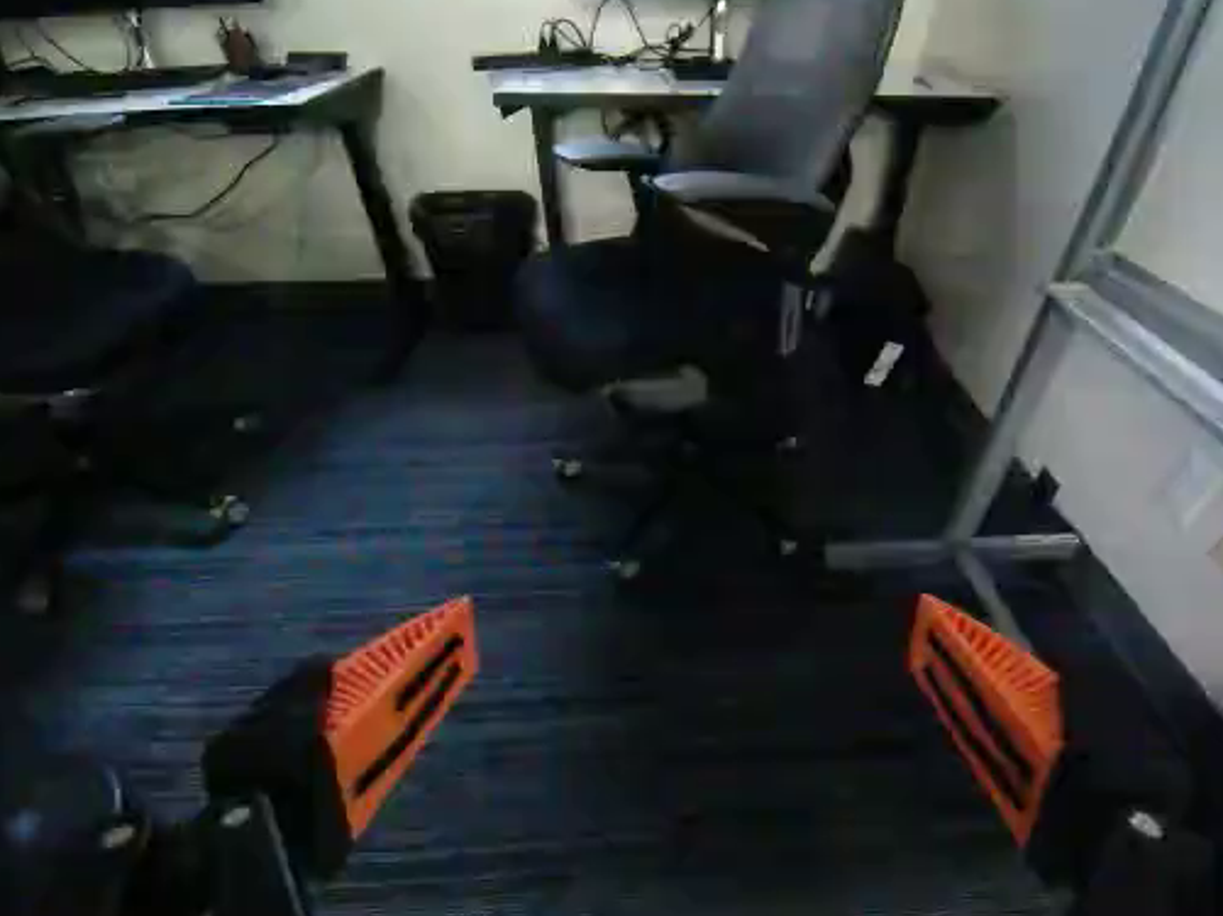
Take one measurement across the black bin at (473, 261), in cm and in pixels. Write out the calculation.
Physical span ≈ 43.6 cm
Endpoints: (473, 191), (473, 328)
Span in the image = 328 - 191 = 137 px
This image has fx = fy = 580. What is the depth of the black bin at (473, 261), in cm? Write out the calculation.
Distance = focal length · physical span / span in the image = 580 · 43.6 / 137 = 184.6 cm
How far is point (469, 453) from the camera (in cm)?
156.0
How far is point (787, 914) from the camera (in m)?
0.811
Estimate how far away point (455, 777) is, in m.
0.944
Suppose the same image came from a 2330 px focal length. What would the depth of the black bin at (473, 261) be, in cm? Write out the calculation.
Distance = focal length · physical span / span in the image = 2330 · 43.6 / 137 = 741.5 cm
